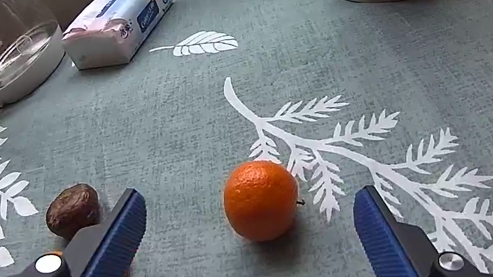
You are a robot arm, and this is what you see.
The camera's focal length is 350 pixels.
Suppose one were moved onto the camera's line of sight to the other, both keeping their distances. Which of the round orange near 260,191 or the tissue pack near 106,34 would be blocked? The tissue pack.
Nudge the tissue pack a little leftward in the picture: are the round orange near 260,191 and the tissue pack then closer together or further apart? Further apart.
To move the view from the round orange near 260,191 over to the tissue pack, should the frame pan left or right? Left.
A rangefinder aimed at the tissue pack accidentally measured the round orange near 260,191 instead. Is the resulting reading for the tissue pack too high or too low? Too low.
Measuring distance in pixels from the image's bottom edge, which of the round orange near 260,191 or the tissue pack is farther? The tissue pack.
